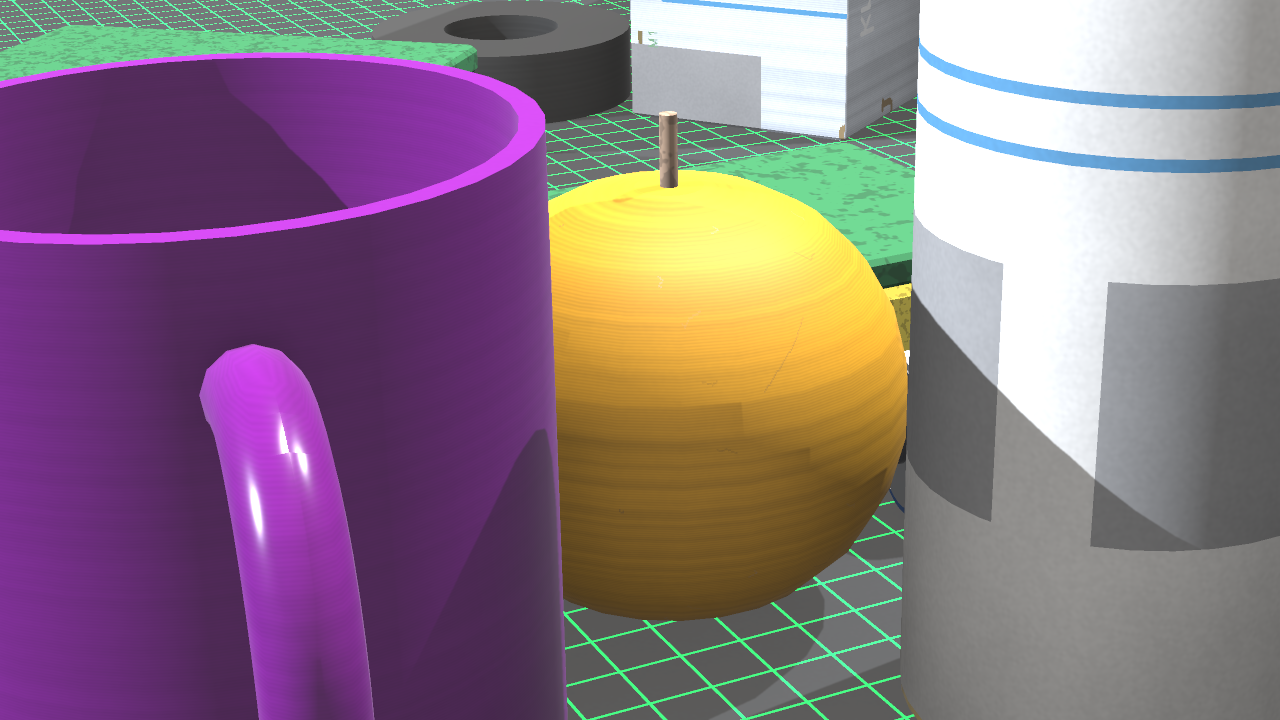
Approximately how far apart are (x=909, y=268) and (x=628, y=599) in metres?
0.117

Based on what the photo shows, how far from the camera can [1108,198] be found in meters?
0.218

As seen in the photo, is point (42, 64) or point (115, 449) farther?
point (42, 64)

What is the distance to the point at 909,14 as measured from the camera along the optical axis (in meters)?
0.553

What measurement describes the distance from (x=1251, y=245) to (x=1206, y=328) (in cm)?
1.0

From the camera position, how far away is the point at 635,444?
262 mm

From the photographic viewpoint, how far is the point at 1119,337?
0.733ft

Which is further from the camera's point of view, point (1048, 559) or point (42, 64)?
point (42, 64)

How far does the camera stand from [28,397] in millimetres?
200

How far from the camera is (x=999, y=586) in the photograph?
9.50 inches

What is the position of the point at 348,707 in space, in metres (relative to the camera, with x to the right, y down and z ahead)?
(-0.025, 0.029, 0.175)

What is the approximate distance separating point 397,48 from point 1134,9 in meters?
0.296

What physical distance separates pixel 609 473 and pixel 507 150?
2.27 inches

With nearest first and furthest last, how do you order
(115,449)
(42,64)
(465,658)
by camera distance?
(115,449) → (465,658) → (42,64)

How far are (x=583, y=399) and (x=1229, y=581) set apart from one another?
0.269ft

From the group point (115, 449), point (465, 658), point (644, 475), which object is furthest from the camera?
point (644, 475)

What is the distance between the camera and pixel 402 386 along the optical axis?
208 mm

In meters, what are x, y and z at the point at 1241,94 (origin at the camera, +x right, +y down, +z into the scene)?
(0.062, -0.027, 0.213)

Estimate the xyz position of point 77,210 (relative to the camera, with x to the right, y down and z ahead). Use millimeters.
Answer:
(-72, -19, 262)

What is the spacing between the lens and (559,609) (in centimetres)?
24.7

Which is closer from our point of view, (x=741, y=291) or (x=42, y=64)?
(x=741, y=291)

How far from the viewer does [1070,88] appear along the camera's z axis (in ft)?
0.709

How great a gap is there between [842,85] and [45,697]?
1.137 ft
